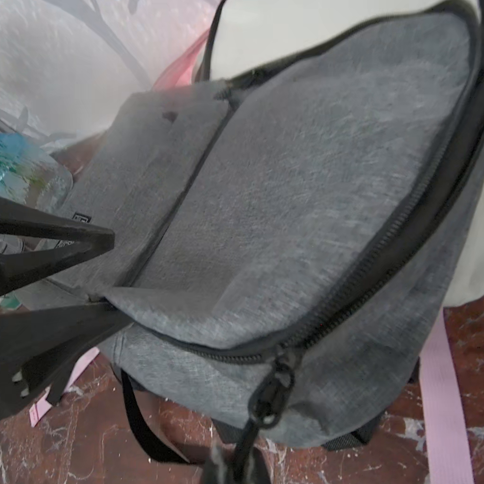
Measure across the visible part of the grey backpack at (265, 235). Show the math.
True size ~ 24.3 cm
Edges: (176, 401), (384, 18)
Apparent size = sqrt((384 - 176)**2 + (401 - 18)**2) = 436 px
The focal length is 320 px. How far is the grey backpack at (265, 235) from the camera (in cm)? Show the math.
Depth = focal length * true size / apparent size = 320 * 24.3 / 436 = 17.8 cm
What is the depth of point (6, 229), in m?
0.16
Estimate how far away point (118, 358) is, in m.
0.20
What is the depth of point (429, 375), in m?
0.24
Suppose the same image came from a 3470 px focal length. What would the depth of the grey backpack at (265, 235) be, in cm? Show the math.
Depth = focal length * true size / apparent size = 3470 * 24.3 / 436 = 193.4 cm
